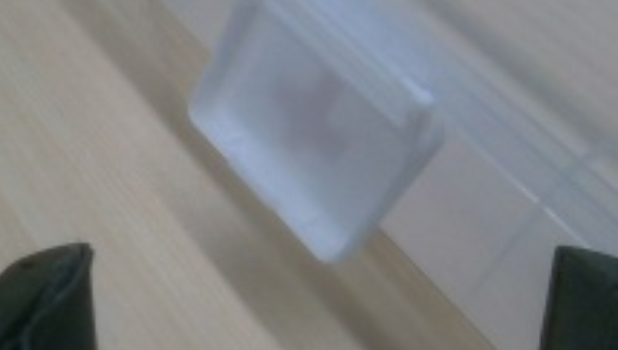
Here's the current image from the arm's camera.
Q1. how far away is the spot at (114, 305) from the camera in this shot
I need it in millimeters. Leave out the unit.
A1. 215

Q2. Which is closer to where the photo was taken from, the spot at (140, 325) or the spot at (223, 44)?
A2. spot at (223, 44)

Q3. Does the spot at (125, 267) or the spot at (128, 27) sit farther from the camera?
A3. spot at (128, 27)

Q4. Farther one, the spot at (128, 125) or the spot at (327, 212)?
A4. spot at (128, 125)

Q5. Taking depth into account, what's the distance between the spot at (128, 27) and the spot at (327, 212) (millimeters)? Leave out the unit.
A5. 150

